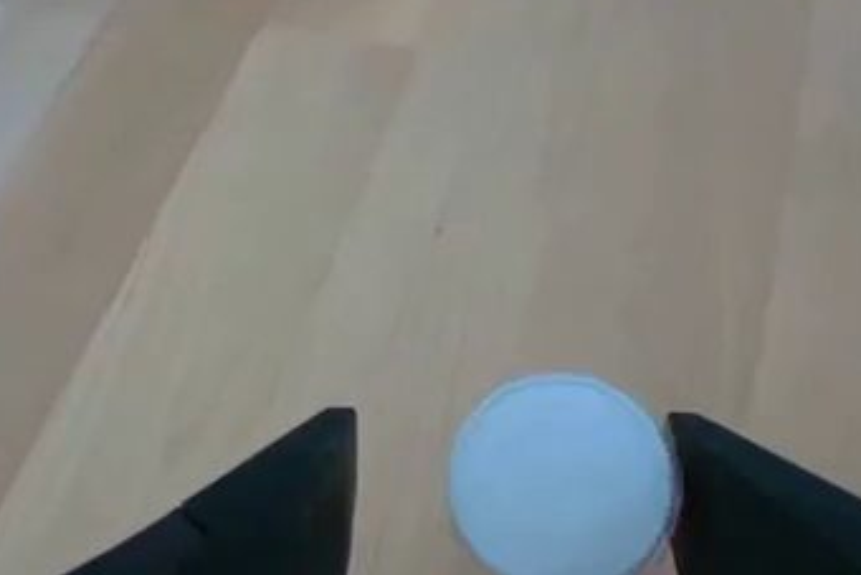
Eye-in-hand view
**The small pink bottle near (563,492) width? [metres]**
approximately 0.027 m

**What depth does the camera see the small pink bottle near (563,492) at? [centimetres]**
approximately 9.6 cm

